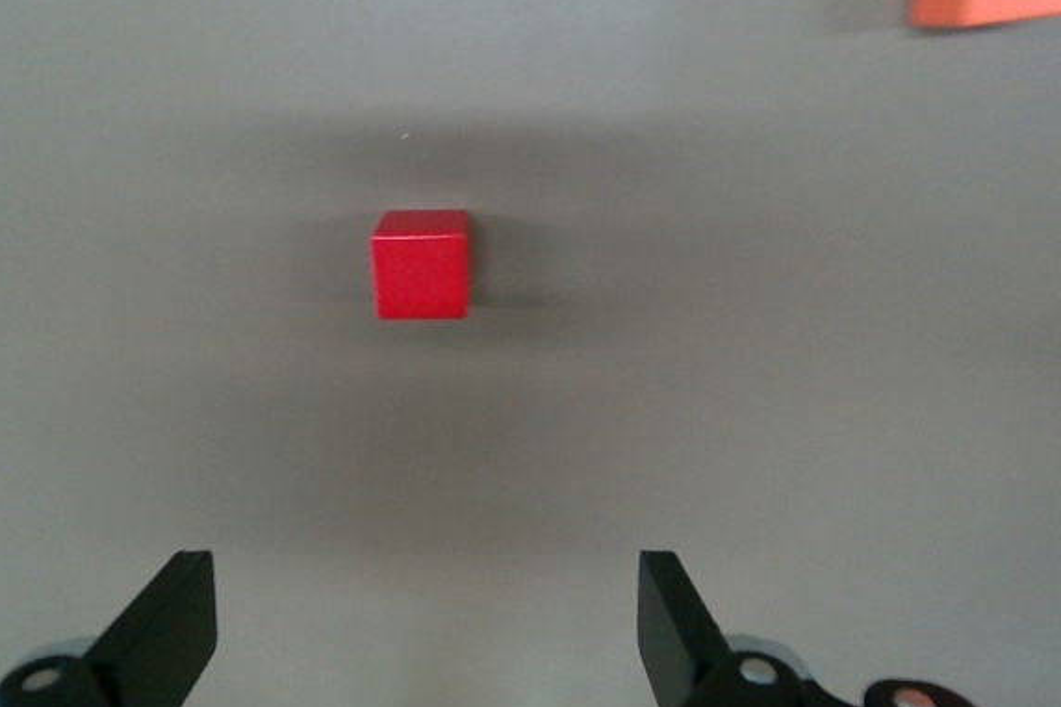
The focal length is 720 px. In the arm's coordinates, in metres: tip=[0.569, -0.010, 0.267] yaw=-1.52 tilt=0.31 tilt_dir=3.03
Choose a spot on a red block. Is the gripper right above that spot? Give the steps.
Red block: pixel (420, 245)
Spot straight below the gripper: (477, 219)
Offset right in the picture ≈ -0.028 m
Offset up in the picture ≈ 0.000 m
Picture right, in the arm's axes = (cos(yaw), sin(yaw)) = (cos(-1.52), sin(-1.52)) = (0.051, -0.999)
Picture up, in the arm's axes = (-sin(yaw), cos(yaw)) = (0.999, 0.051)
Move = offset right × picture right + offset up × picture up = -0.028 × (0.051, -0.999) + 0.000 × (0.999, 0.051) = (-0.001, 0.028) m
New position = tip + move = (0.569, -0.010) + (-0.001, 0.028) = (0.568, 0.018) m
Length of the move = √((-0.001)² + 0.028²) = 0.028 m
Lined up (within 0.02 m)? 0.028 ≥ 0.02, so no
